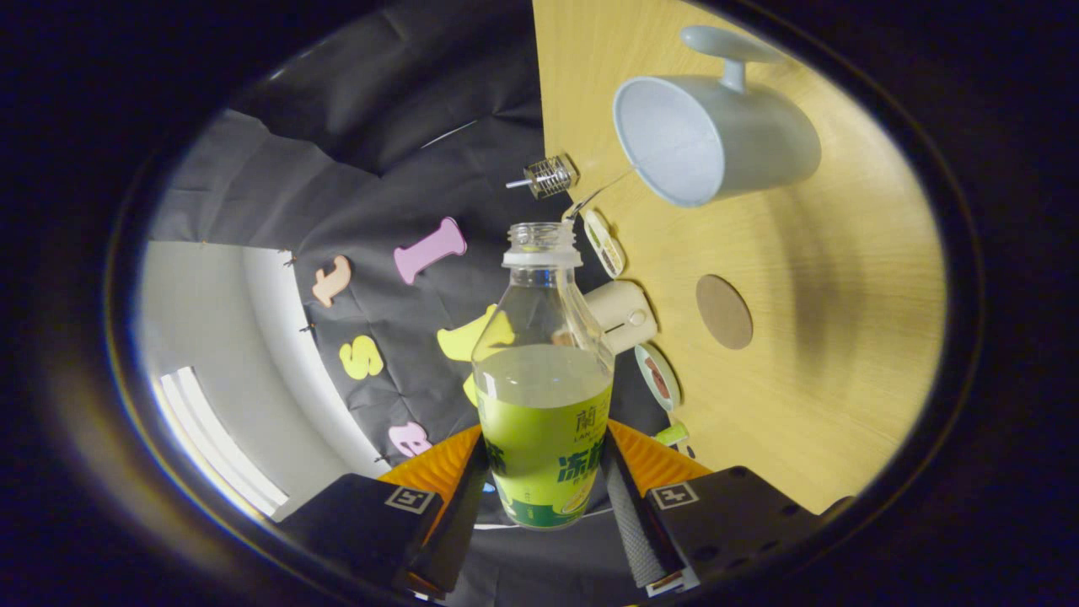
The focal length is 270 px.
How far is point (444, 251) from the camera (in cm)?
82.8
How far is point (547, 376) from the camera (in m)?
0.093
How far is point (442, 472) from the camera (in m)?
0.083
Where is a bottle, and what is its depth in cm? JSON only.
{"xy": [541, 355], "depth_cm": 9.5}
